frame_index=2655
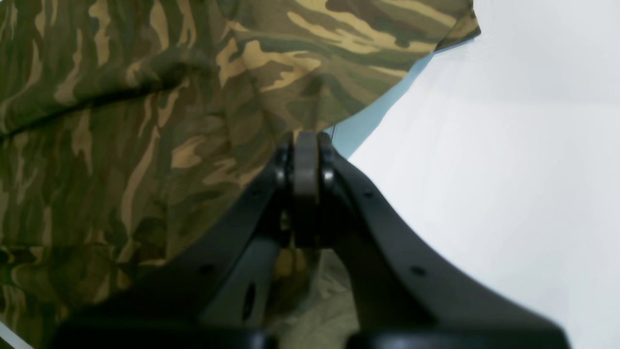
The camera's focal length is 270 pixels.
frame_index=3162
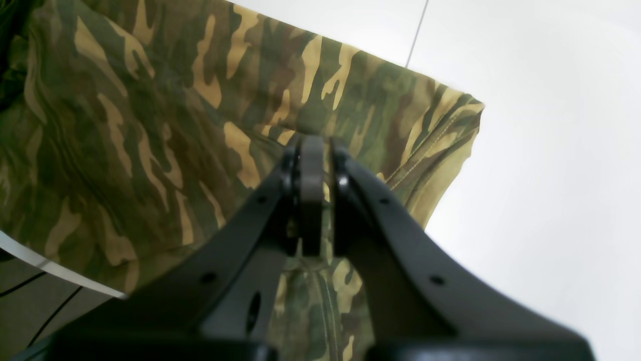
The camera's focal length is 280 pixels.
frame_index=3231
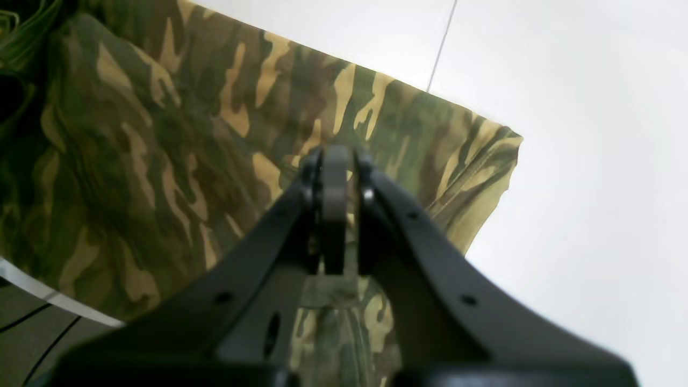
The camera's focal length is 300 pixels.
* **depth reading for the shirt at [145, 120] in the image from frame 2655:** 8.2 inches
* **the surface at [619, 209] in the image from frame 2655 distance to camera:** 7.7 inches
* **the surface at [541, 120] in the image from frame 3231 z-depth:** 8.5 inches
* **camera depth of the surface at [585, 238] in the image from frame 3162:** 8.6 inches
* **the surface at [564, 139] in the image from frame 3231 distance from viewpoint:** 8.5 inches
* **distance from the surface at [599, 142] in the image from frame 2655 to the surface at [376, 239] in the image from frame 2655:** 9.5 inches
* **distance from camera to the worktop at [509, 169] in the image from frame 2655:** 7.9 inches
